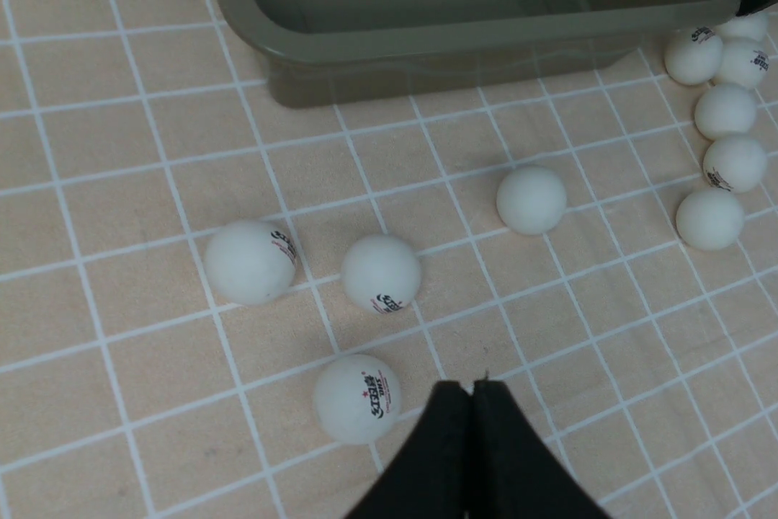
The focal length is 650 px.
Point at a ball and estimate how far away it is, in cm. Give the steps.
Location: (248, 260)
Endpoints: (204, 262), (295, 262)
Size in the image = 295 - 204 = 91 px
Actual size ≈ 4.0 cm
Distance from the camera = focal length × actual size / size in the image = 650 × 4.0 / 91 = 28.6 cm
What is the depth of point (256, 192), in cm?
34.1
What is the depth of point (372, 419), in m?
0.28
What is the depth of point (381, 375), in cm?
29.2
